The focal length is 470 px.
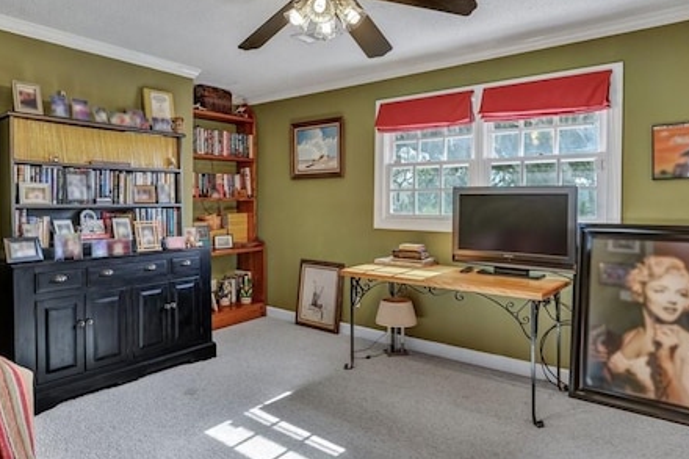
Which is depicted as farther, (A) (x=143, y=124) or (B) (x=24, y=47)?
(A) (x=143, y=124)

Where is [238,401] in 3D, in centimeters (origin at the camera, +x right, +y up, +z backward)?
(-68, -109, -305)

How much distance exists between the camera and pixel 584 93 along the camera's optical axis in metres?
3.24

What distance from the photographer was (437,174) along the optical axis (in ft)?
13.2

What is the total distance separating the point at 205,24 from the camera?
10.0 ft

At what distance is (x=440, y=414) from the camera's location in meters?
2.94

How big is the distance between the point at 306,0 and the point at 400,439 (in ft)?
7.40

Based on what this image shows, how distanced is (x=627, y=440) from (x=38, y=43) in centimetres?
439

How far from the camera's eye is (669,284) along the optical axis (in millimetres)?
2925

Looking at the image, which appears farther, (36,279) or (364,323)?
(364,323)

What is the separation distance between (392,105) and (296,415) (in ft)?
8.71

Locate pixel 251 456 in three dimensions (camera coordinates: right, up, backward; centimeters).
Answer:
(-47, -113, -241)

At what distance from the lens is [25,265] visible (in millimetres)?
2830

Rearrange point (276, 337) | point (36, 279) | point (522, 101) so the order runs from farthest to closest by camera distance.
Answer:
point (276, 337), point (522, 101), point (36, 279)

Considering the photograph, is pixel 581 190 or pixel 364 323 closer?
pixel 581 190

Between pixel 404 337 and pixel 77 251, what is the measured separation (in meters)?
2.67

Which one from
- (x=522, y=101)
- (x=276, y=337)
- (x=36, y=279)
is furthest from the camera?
(x=276, y=337)

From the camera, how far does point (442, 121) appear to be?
3.85 metres

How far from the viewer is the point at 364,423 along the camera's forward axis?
2792mm

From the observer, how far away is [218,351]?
13.2ft

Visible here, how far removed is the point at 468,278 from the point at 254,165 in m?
2.92

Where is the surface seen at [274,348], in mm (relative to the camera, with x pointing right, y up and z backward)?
(-610, -1018, -4122)

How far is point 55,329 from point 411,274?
2.37 m
